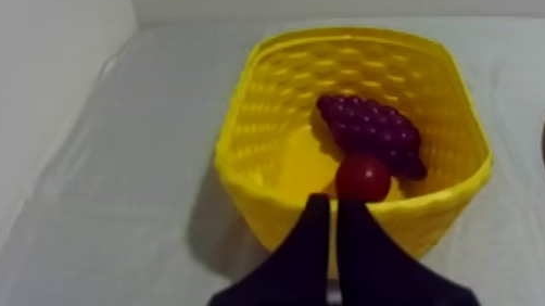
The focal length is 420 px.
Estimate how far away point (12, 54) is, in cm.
37.8
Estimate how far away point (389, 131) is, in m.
0.393
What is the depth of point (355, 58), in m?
0.433
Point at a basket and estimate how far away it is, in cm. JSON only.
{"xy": [380, 64], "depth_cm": 43.3}
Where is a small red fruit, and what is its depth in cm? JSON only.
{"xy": [363, 181], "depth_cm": 34.9}
